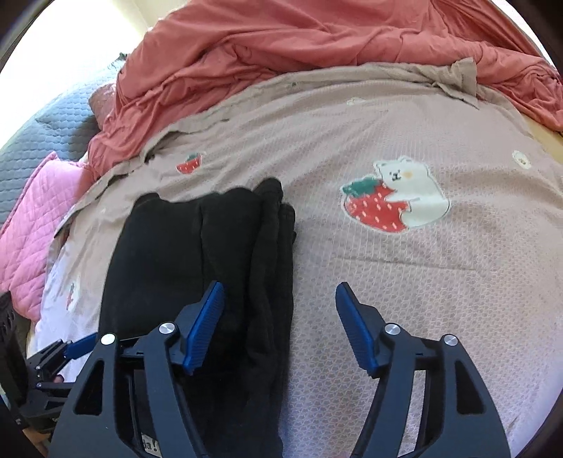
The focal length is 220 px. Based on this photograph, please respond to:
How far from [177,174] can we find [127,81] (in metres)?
0.436

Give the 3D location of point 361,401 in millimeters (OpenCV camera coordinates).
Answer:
(50, 103, 93)

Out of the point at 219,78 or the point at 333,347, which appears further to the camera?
the point at 219,78

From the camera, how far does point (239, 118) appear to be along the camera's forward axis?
0.351 meters

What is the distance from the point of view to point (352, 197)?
0.180 metres

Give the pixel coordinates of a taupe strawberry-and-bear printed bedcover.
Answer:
[405, 282]

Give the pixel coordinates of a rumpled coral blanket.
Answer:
[298,42]

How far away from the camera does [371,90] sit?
275mm

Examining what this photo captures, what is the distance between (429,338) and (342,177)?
16.0 cm

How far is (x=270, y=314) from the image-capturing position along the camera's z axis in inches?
4.80

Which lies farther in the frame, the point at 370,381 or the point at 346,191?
the point at 346,191

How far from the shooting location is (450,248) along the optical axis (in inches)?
4.82

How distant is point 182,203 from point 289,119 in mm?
208

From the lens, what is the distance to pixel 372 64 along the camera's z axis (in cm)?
27.2

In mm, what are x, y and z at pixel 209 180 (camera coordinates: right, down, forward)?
(-96, -70, 276)

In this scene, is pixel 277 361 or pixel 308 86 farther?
pixel 308 86

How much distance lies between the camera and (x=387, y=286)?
0.131m

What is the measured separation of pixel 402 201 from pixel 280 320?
0.133 metres

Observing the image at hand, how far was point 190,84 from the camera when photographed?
384mm
